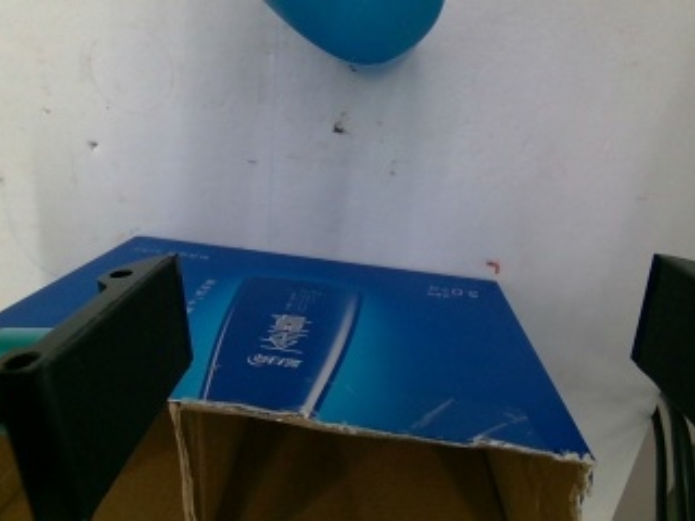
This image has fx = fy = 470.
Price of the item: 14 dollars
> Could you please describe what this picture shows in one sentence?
A blue cardboard box with an open, torn-edged side sits on a scuffed white surface, with black gripper fingers at the left and right and a rounded blue object at the top.
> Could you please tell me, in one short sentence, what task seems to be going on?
A gripper seems to be positioned over an open cardboard box, perhaps to pick something up or put something in it.
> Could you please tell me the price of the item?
14 dollars
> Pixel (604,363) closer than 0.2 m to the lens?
No.
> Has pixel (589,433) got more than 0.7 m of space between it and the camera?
No.
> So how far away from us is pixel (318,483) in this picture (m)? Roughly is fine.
0.26
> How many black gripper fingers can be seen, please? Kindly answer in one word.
Two
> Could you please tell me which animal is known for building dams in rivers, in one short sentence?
Beavers are known for building dams in rivers.
